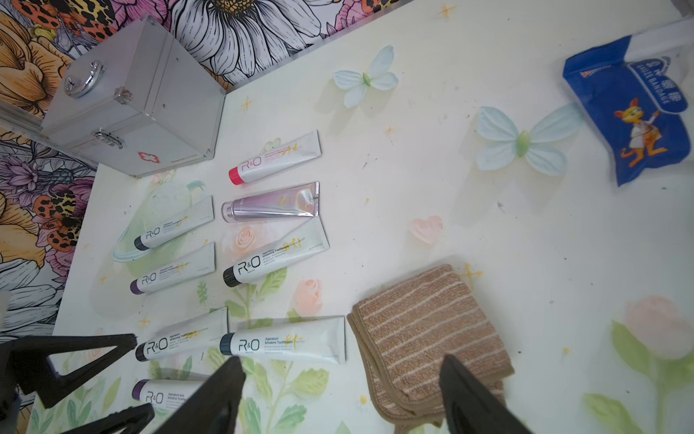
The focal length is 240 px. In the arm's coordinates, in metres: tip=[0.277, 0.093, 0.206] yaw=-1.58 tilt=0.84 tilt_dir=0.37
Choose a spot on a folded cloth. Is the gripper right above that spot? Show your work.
Folded cloth: at (424, 323)
Where the gripper would land: (409, 325)
Gap right in the image ~ 0.015 m
Gap up in the image ~ 0.003 m
Image right, in the arm's axes = (cos(yaw), sin(yaw)) = (cos(-1.58), sin(-1.58)) = (-0.009, -1.000)
Image up, in the arm's axes = (-sin(yaw), cos(yaw)) = (1.000, -0.009)
Move = gap right * image right + gap up * image up = 0.015 * (-0.009, -1.000) + 0.003 * (1.000, -0.009) = (0.003, -0.015) m
New position = tip + move = (0.277, 0.093) + (0.003, -0.015) = (0.280, 0.078) m
Length of the move = sqrt(0.003**2 + (-0.015)**2) = 0.015 m
Lined up (within 0.02 m)? 0.015 < 0.02, so yes
